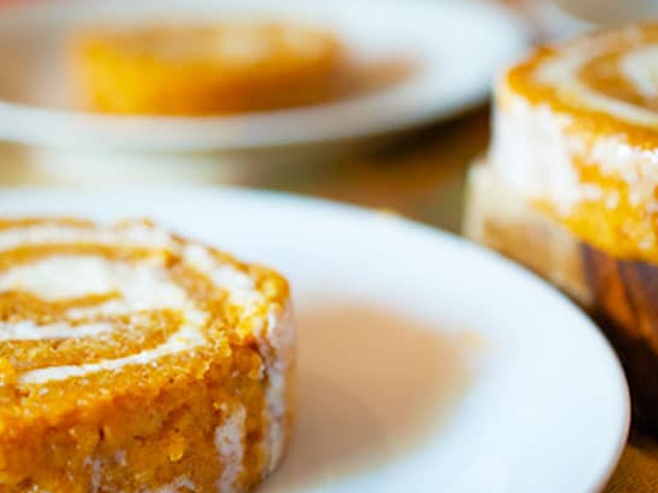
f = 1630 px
Checking: how far is the cream cheese filling swirl at column 64, row 286 from my camera right now?
A) 7.8 in
B) 17.7 in
C) 5.2 in
D) 11.8 in
D
Estimate how far from the lens pixel column 391, row 322 is.
A) 12.3 in
B) 6.8 in
A
Assess if the pumpkin roll slice at column 203, row 68 is at a larger distance from the camera than pixel column 501, row 465.
A) No
B) Yes
B
Seen from the camera, which is farther off, pixel column 67, row 204 or pixel column 88, row 302?
A) pixel column 88, row 302
B) pixel column 67, row 204
B
